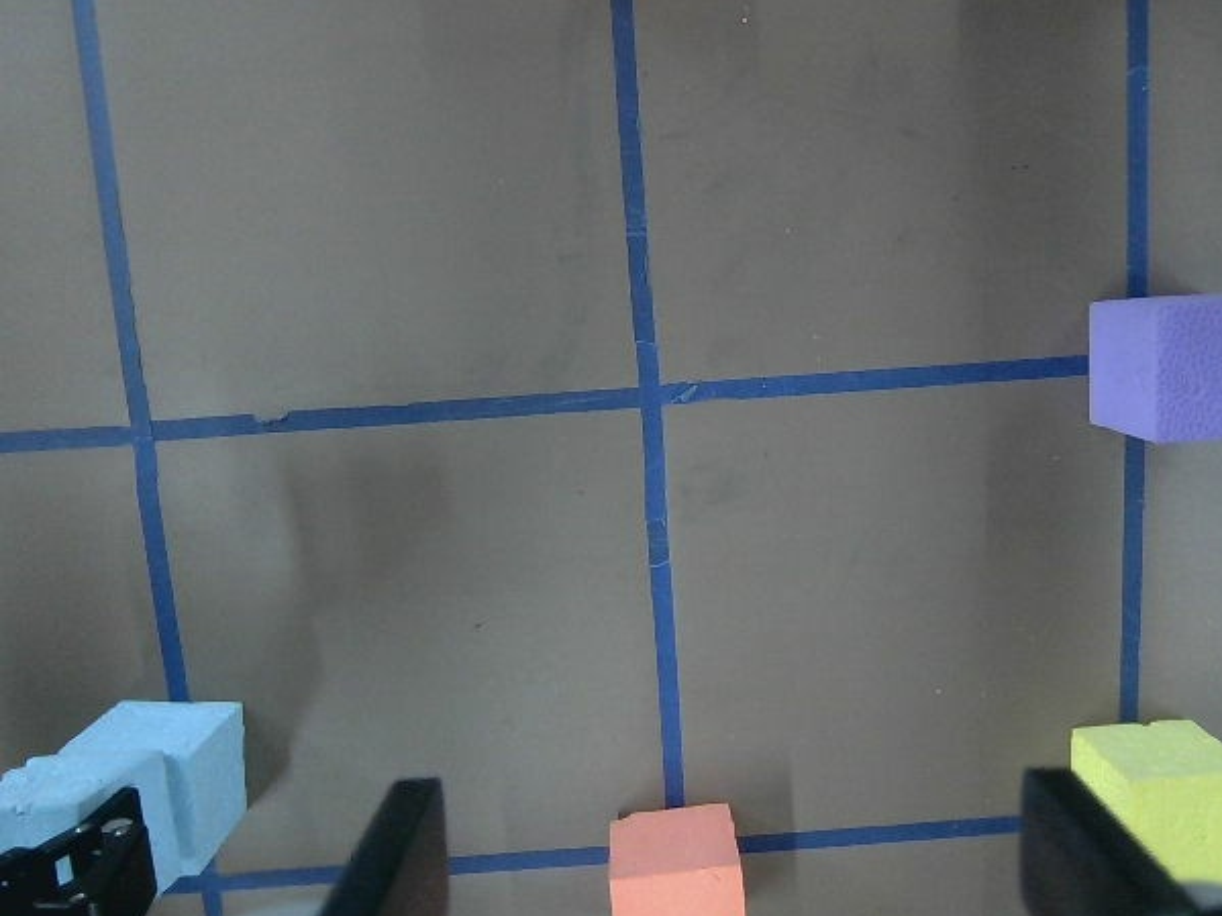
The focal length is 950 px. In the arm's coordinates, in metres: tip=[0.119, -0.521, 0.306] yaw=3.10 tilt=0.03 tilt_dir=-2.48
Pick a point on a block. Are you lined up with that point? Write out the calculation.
Block: pixel (1186, 370)
Spot straight below the gripper: (670, 511)
Error right in the image: about 0.217 m
Error up in the image: about 0.065 m
Image right, in the arm's axes = (cos(yaw), sin(yaw)) = (cos(3.10), sin(3.10)) = (-0.999, 0.042)
Image up, in the arm's axes = (-sin(yaw), cos(yaw)) = (-0.042, -0.999)
Move = error right * image right + error up * image up = 0.217 * (-0.999, 0.042) + 0.065 * (-0.042, -0.999) = (-0.220, -0.056) m
Target = tip + move = (0.119, -0.521) + (-0.220, -0.056) = (-0.101, -0.577) m
Distance to move = sqrt((-0.220)^2 + (-0.056)^2) = 0.227 m
Lined up (within 0.02 m)? 0.227 >= 0.02, so no
